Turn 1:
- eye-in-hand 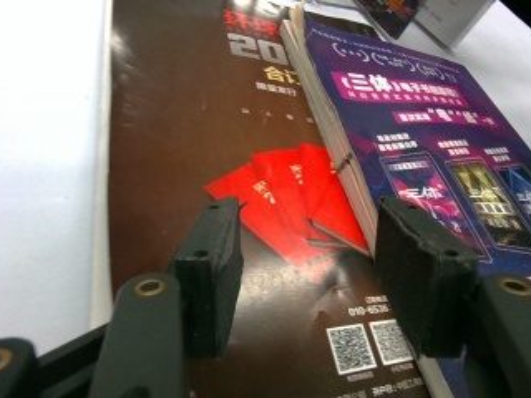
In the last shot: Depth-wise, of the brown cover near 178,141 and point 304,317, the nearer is point 304,317.
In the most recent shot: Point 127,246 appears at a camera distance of 128 mm.
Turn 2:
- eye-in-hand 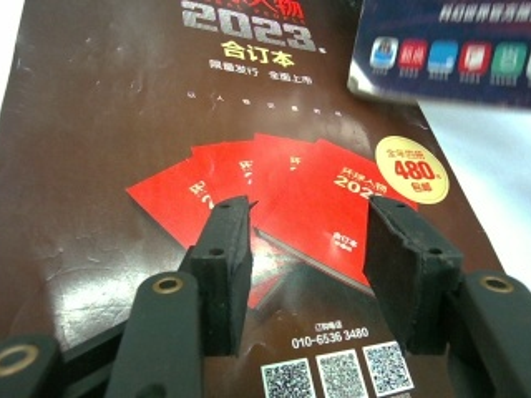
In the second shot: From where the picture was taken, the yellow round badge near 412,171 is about 187 mm away.
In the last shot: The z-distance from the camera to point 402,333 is 76 mm.
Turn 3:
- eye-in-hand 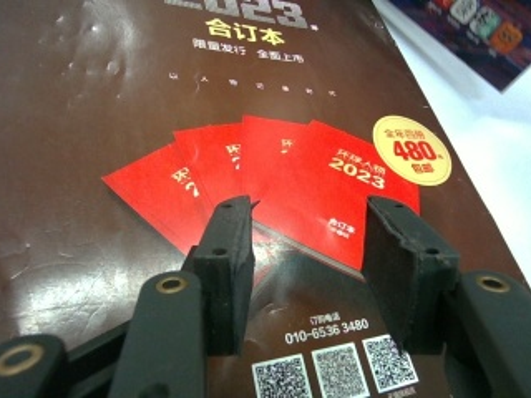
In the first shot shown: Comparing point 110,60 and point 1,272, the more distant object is point 110,60.
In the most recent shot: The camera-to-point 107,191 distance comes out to 118 mm.
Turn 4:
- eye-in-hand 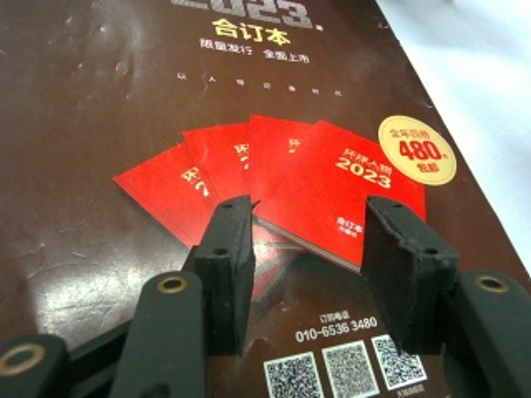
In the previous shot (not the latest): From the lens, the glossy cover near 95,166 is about 121 mm away.
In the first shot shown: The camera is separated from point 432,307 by 72 mm.
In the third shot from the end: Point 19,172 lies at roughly 120 mm from the camera.
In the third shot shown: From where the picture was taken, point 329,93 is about 179 mm away.
